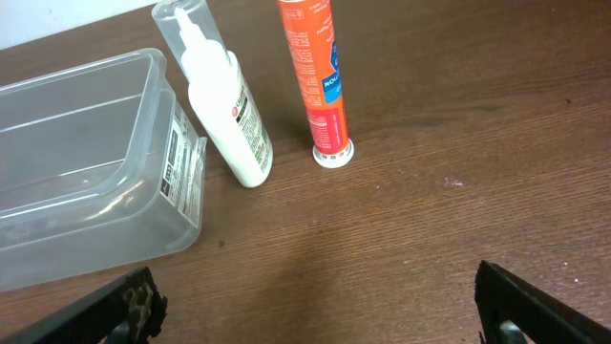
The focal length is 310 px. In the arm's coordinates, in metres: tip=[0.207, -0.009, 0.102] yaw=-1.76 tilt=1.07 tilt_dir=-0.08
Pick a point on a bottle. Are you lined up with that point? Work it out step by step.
Bottle: at (223, 106)
Where the gripper would land if it went straight down: (339, 339)
Gap right in the image ≈ -0.059 m
Gap up in the image ≈ 0.122 m
Image right, in the arm's axes = (cos(yaw), sin(yaw)) = (cos(-1.76), sin(-1.76)) = (-0.188, -0.982)
Image up, in the arm's axes = (-sin(yaw), cos(yaw)) = (0.982, -0.188)
Move = gap right · image right + gap up · image up = -0.059 · (-0.188, -0.982) + 0.122 · (0.982, -0.188) = (0.131, 0.035) m
Target = tip + move = (0.207, -0.009) + (0.131, 0.035) = (0.338, 0.026) m
Length of the move = √(0.131² + 0.035²) = 0.136 m
Lined up (within 0.02 m)? 0.136 ≥ 0.02, so no
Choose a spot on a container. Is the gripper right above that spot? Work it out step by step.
Container: at (102, 146)
Where the gripper would land if it went straight down: (339, 339)
Gap right in the image ≈ -0.220 m
Gap up in the image ≈ 0.167 m
Image right, in the arm's axes = (cos(yaw), sin(yaw)) = (cos(-1.76), sin(-1.76)) = (-0.188, -0.982)
Image up, in the arm's axes = (-sin(yaw), cos(yaw)) = (0.982, -0.188)
Move = gap right · image right + gap up · image up = -0.220 · (-0.188, -0.982) + 0.167 · (0.982, -0.188) = (0.205, 0.185) m
Target = tip + move = (0.207, -0.009) + (0.205, 0.185) = (0.412, 0.176) m
Length of the move = √(0.205² + 0.185²) = 0.276 m
Lined up (within 0.02 m)? 0.276 ≥ 0.02, so no
